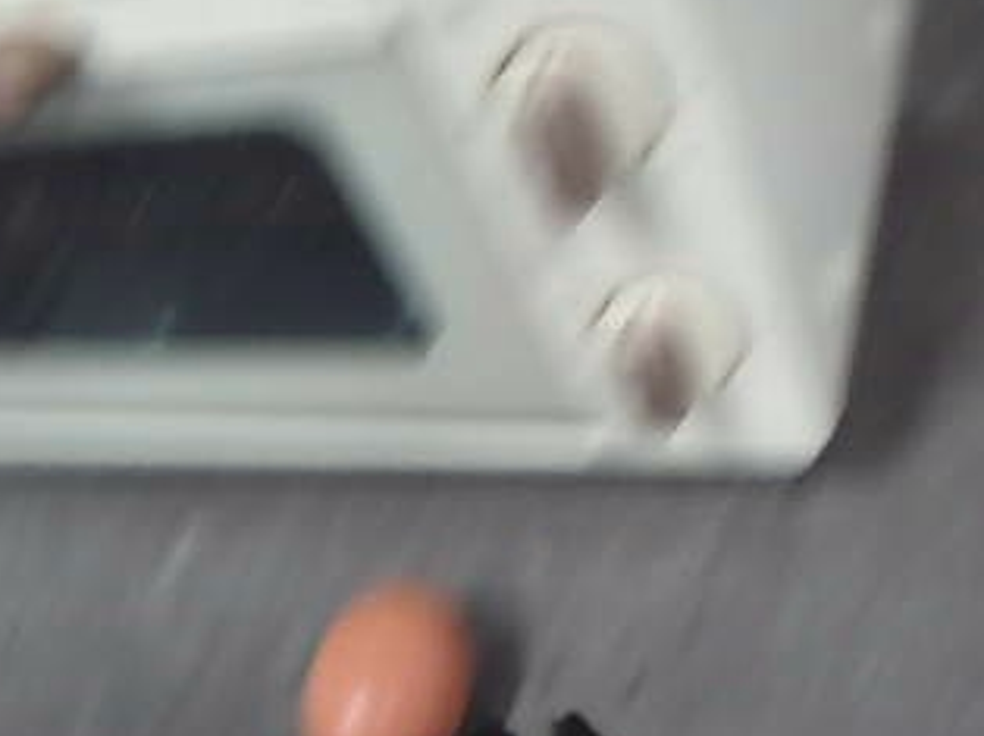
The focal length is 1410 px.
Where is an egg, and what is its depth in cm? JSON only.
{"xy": [387, 693], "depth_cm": 36.1}
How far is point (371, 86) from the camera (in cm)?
31.6
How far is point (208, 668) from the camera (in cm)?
43.1
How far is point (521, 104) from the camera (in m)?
0.304
